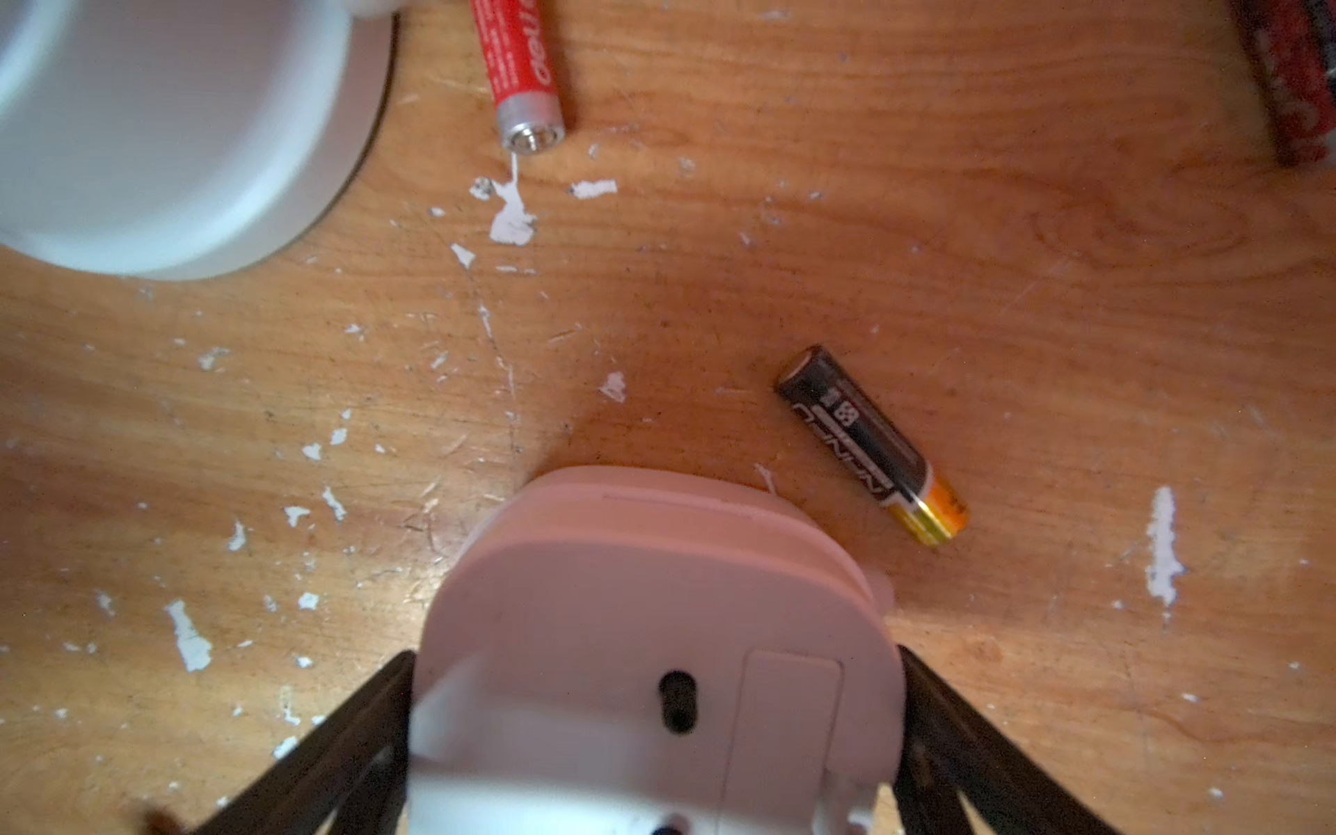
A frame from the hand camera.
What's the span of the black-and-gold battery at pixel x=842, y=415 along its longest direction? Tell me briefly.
It comes to about 5.0 centimetres.

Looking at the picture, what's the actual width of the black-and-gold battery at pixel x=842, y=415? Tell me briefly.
About 1.2 centimetres across.

